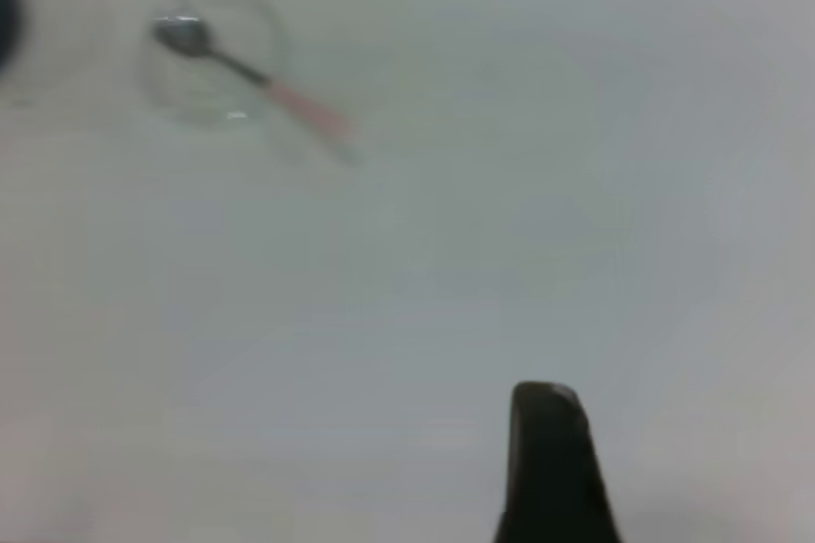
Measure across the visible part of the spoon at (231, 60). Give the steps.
Real size ≈ 13.1 cm
Edges: (157, 18), (350, 129)
Size in pixels = √((350 − 157)² + (129 − 18)²) = 223 px
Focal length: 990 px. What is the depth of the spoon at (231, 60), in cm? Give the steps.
Distance from the camera = focal length × real size / size in pixels = 990 × 13.1 / 223 = 58.2 cm
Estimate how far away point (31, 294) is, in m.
0.541
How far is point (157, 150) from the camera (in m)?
0.557
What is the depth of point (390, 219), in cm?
53.5
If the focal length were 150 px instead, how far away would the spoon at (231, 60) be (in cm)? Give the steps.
Distance from the camera = focal length × real size / size in pixels = 150 × 13.1 / 223 = 8.8 cm
